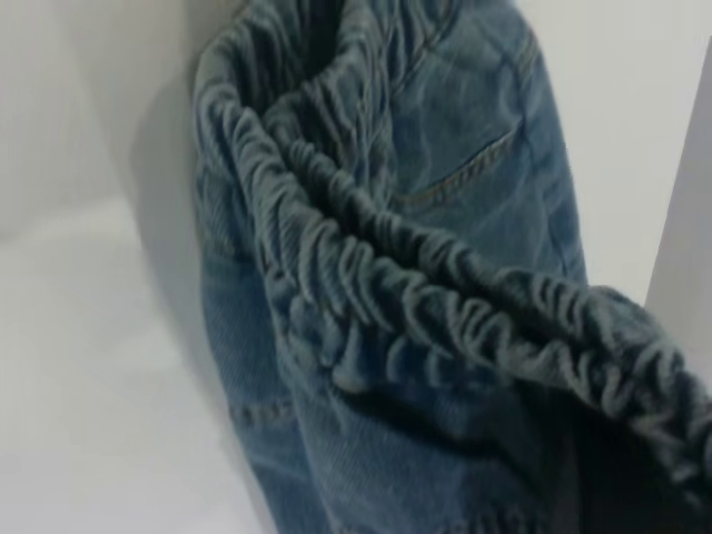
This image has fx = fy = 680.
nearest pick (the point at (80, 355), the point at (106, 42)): the point at (106, 42)
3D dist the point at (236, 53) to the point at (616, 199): 295 mm
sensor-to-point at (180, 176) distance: 208 mm
